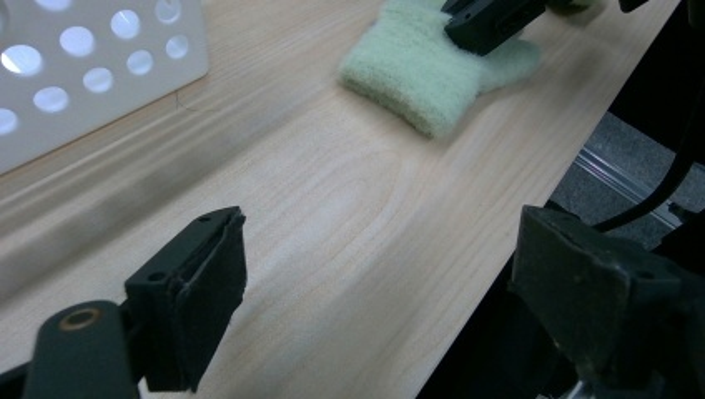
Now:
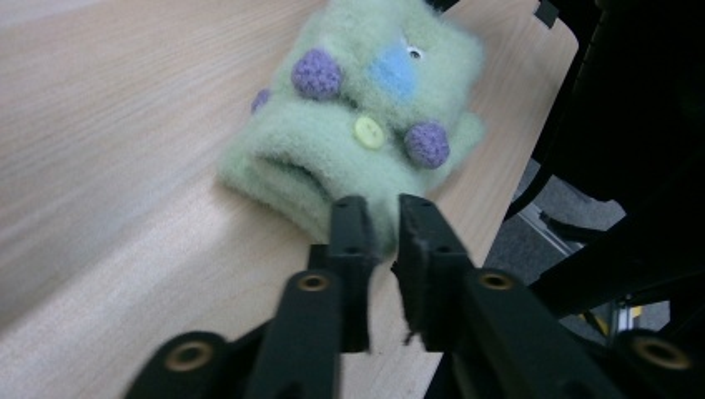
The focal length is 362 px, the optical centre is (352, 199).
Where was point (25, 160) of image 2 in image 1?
[234, 71]
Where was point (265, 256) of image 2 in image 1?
[386, 133]
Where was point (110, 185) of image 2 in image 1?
[281, 86]
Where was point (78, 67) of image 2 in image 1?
[256, 19]
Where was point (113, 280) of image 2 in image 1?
[289, 138]
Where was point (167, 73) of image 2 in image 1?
[309, 21]
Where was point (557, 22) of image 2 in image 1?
out of view
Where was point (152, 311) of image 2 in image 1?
[314, 157]
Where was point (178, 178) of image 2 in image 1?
[323, 83]
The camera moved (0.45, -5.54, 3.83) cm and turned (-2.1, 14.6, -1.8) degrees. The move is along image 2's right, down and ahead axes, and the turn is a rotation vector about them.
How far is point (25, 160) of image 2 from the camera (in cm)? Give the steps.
Same point in image 1: (234, 71)
Lens distortion: small
With the camera's turn undone = (234, 71) rotated by (2.1, -14.6, 1.8) degrees = (122, 32)
Disparity in y = 32 - 160 = -128 px
Pixels from centre = 32 - 199 = -167 px
Depth = (focal length × move down - pixels from centre × move ahead) / disparity = (362 × (-5.54) - (-167) × 3.83) / (-128) = (-2005.48 - (-639.61)) / (-128) = -1365.87 / (-128) = 10.7 cm
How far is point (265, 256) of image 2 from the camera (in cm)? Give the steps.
Same point in image 1: (386, 133)
Lens distortion: small
With the camera's turn undone = (386, 133) rotated by (2.1, -14.6, 1.8) degrees = (295, 118)
Disparity in y = 118 - 256 = -138 px
Pixels from centre = 118 - 199 = -81 px
Depth = (focal length × move down - pixels from centre × move ahead) / disparity = (362 × (-5.54) - (-81) × 3.83) / (-138) = (-2005.48 - (-310.23)) / (-138) = -1695.25 / (-138) = 12.3 cm
